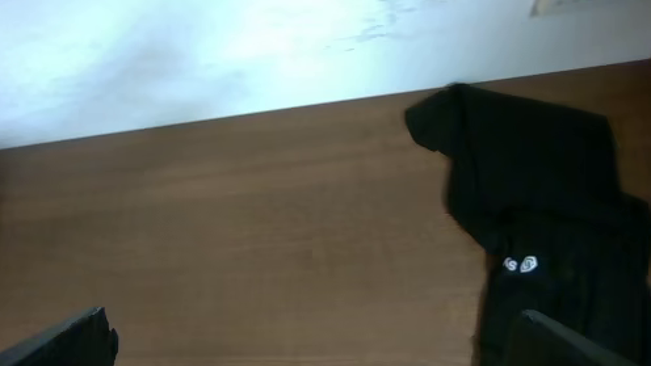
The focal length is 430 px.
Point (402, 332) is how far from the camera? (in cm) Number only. 54.3
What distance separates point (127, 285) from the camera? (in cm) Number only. 61.1
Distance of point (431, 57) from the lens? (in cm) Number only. 64.0
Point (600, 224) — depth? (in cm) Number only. 55.9
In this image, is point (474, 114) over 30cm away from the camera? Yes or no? yes
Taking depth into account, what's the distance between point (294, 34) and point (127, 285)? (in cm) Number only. 43.2
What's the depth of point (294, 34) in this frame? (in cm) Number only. 57.9
